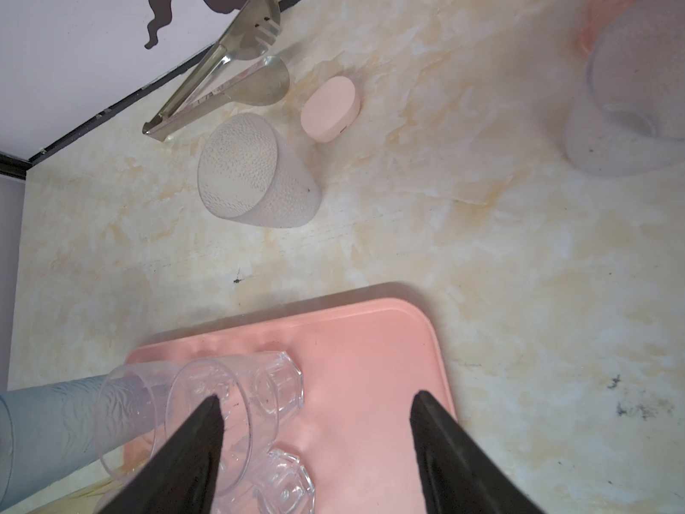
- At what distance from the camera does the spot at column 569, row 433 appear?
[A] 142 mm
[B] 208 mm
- B
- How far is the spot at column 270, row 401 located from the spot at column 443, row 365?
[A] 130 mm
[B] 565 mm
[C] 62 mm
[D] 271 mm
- A
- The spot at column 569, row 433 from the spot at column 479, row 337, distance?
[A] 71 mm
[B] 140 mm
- A
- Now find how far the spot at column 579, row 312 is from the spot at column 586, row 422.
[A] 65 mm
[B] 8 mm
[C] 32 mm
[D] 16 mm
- A
